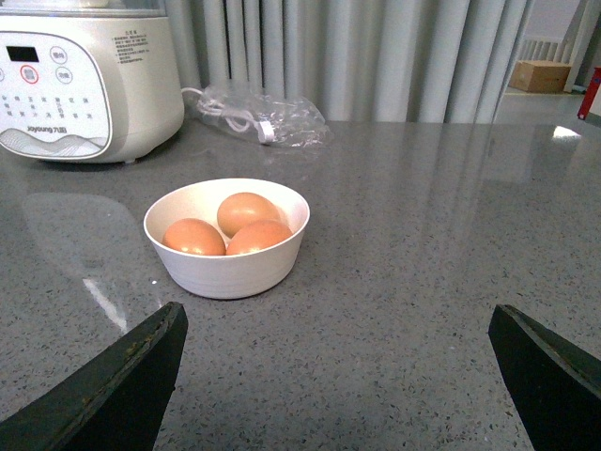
* **distance from camera to the spot at (457, 407):** 0.193 metres
* **nearer item, the spot at (188, 197) vs the bowl @ (230, 268):** the bowl @ (230, 268)
* **nearest pick (the spot at (240, 225), the spot at (514, 228)):** the spot at (240, 225)
* **the bowl @ (230, 268) to the spot at (346, 243) straight line:** 0.126 metres
* **the spot at (346, 243) distance from lens:** 0.325 metres
* **camera range to the spot at (334, 199):** 0.399 metres
* **the spot at (163, 325) distance from the spot at (514, 228):** 0.356 metres
* **depth to the spot at (163, 325):** 0.086 metres
